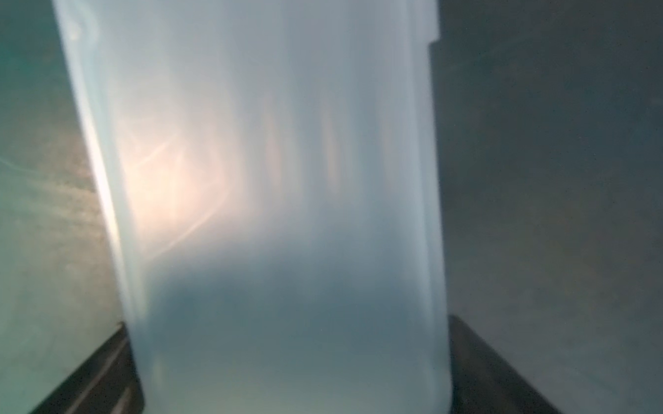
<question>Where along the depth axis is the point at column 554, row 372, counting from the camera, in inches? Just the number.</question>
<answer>4.6</answer>
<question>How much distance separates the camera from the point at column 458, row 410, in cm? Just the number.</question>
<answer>9.9</answer>
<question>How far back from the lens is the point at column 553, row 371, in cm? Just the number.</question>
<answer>11.8</answer>
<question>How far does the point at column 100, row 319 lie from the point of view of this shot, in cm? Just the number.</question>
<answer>9.1</answer>
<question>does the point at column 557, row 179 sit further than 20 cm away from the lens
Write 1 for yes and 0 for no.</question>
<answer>0</answer>
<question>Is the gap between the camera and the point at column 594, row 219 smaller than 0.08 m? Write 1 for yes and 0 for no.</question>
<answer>0</answer>
